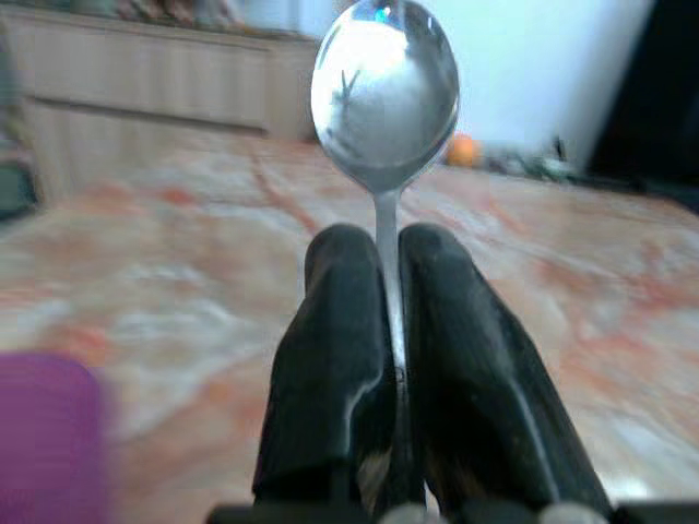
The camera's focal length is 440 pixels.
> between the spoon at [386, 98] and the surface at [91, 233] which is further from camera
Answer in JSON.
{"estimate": "surface at [91, 233]"}
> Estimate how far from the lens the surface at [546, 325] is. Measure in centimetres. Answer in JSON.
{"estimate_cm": 36.1}
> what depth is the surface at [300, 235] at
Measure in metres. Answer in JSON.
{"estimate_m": 0.464}
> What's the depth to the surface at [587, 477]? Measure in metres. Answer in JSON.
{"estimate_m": 0.071}
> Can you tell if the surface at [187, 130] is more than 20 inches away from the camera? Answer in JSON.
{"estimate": true}
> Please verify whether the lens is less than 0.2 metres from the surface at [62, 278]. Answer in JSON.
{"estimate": false}
